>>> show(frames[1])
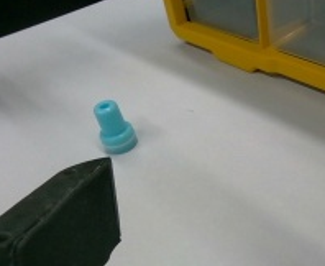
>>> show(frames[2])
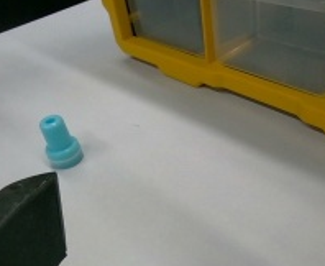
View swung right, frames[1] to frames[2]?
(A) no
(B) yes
(B)
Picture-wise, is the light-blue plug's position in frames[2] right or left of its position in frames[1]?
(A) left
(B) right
(A)
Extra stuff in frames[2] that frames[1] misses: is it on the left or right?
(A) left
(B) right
(B)
